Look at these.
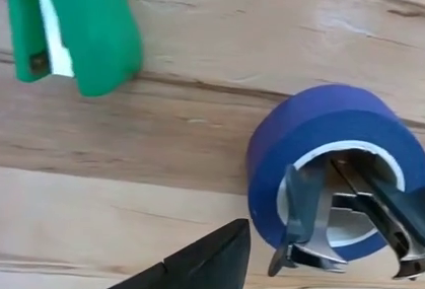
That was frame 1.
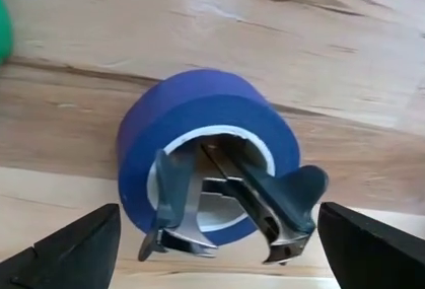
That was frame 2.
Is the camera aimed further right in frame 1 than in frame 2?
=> no
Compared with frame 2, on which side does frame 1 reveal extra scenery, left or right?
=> left
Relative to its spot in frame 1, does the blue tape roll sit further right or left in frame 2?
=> left
